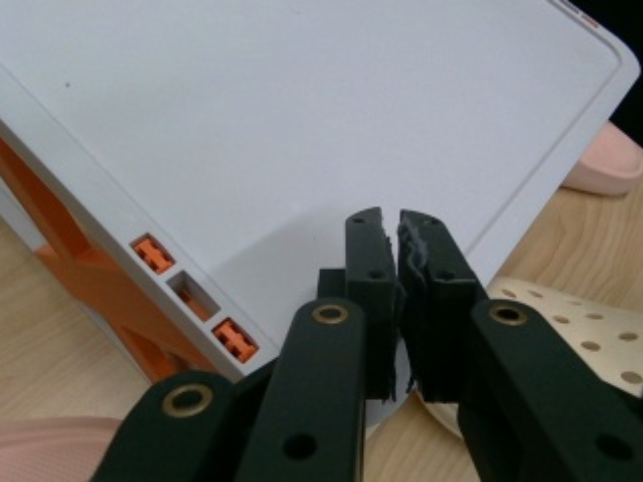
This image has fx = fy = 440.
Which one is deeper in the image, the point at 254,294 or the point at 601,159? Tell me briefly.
That's the point at 601,159.
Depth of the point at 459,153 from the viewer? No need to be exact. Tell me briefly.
Maybe 0.14 m.
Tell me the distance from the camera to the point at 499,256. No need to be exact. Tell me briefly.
Estimated at 0.12 m.
